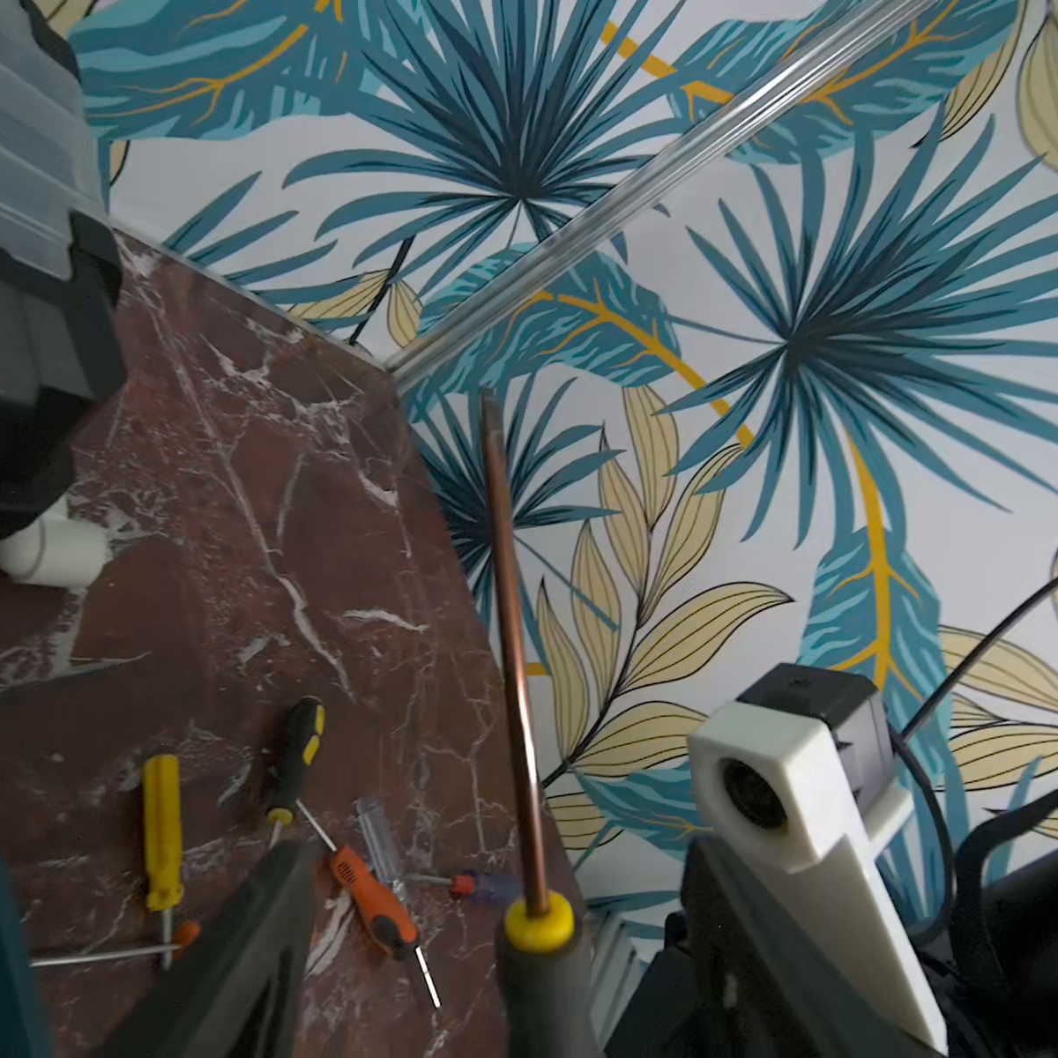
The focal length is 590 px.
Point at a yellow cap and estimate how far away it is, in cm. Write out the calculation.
Pixel: (555, 927)
Edge pixels: (506, 932), (574, 917)
Span in the image = √((574 − 506)² + (932 − 917)²) = 70 px
Real span ≈ 1.3 cm
Depth = focal length × real span ÷ span in the image = 590 × 1.3 ÷ 70 = 11.0 cm
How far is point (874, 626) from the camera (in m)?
0.617
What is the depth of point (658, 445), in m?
0.726
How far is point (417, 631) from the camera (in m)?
0.611
